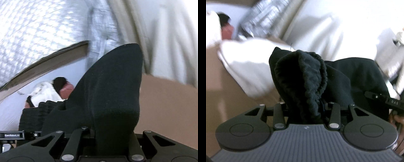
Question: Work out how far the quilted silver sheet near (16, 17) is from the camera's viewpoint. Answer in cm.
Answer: 69.2

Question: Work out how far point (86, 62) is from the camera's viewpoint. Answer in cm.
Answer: 118.2

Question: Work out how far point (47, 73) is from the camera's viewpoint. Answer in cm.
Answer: 106.1

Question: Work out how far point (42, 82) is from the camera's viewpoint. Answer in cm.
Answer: 86.9

